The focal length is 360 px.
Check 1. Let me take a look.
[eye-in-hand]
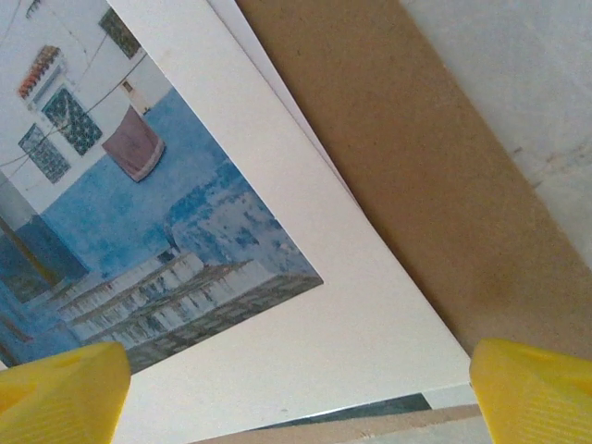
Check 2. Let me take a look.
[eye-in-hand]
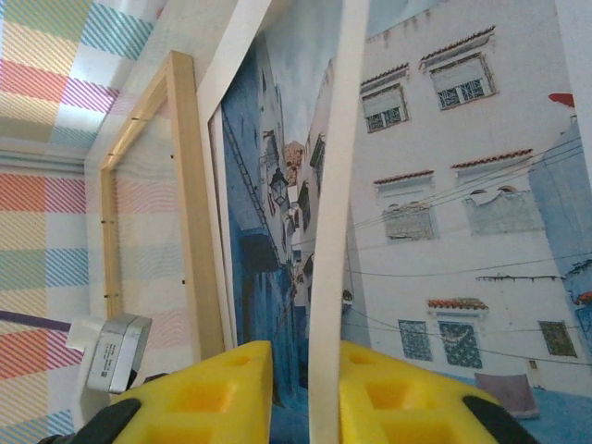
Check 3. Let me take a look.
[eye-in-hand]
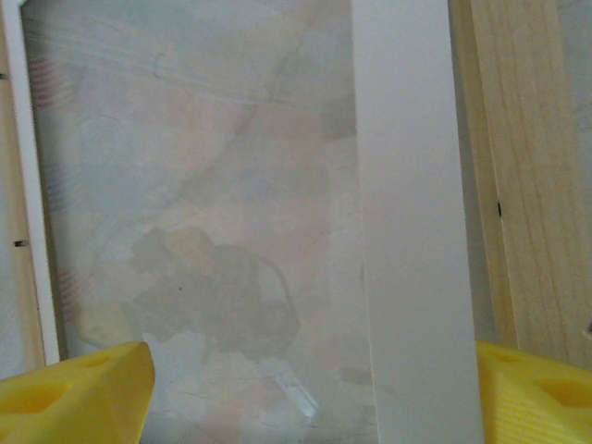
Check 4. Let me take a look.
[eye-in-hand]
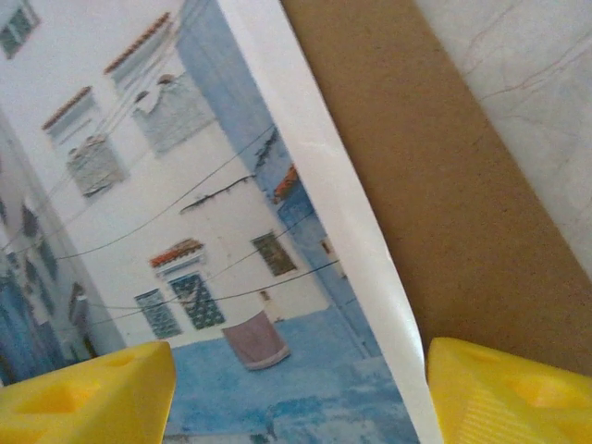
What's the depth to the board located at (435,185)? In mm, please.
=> 86
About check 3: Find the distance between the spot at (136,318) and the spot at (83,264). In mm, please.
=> 68
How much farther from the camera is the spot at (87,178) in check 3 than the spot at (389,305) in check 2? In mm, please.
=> 47
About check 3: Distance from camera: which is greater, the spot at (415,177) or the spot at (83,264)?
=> spot at (83,264)
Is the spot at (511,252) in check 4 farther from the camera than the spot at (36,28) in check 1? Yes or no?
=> No
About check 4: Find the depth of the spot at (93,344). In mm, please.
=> 175
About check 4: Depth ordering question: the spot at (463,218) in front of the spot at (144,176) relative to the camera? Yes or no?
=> Yes
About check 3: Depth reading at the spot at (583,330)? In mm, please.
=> 90
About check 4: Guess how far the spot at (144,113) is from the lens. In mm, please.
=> 123
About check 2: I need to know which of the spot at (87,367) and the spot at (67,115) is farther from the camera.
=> spot at (67,115)
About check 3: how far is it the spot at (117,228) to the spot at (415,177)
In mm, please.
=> 217
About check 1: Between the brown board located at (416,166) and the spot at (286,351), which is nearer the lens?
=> brown board located at (416,166)
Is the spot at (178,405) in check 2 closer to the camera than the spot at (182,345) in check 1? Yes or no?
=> Yes
